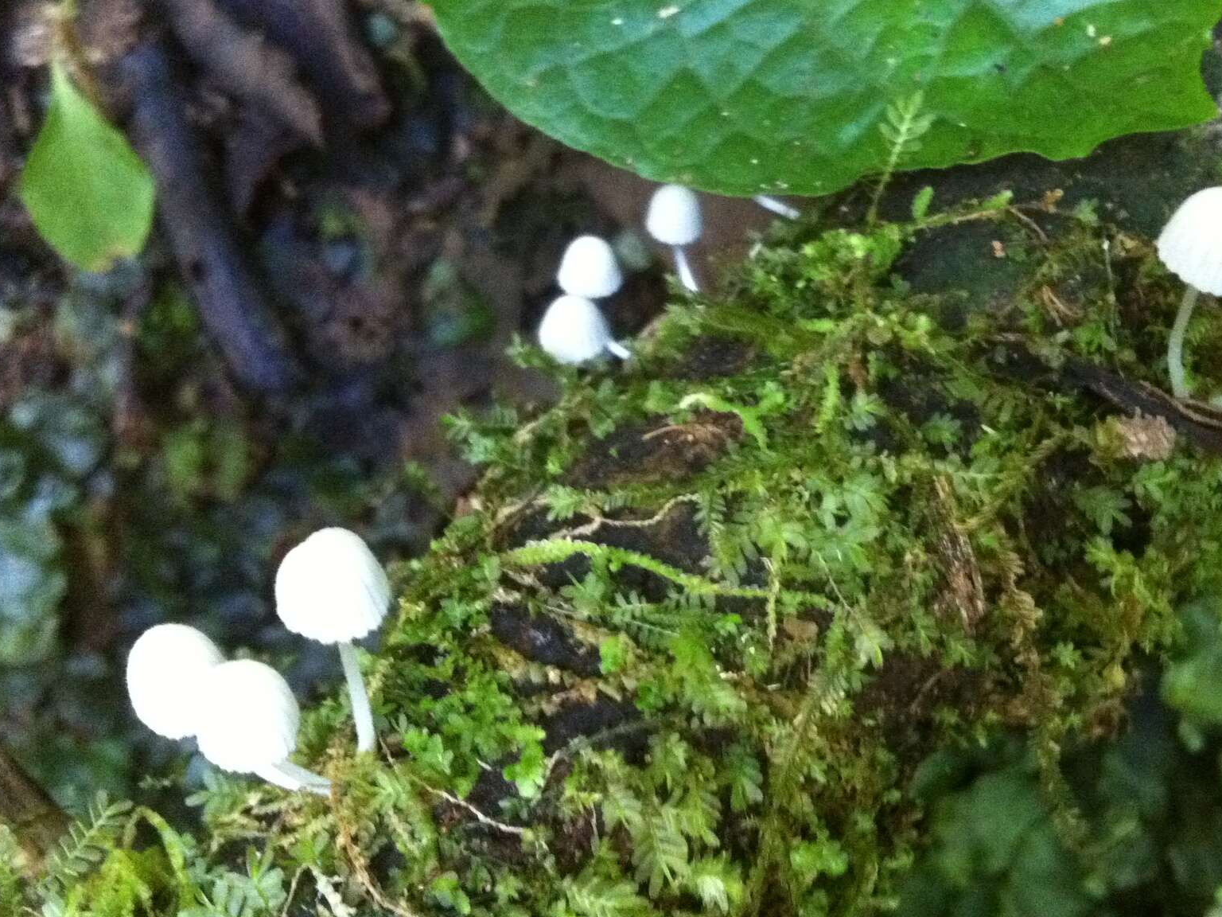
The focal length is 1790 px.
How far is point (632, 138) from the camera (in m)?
0.18
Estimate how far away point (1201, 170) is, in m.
0.18
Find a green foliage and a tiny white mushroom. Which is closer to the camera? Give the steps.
Green foliage: pixel (86, 182), depth ≈ 24.0 cm
Tiny white mushroom: pixel (336, 605), depth ≈ 15.6 cm
Depths: 15.6 < 24.0
Closer: tiny white mushroom
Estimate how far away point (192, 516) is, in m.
0.27
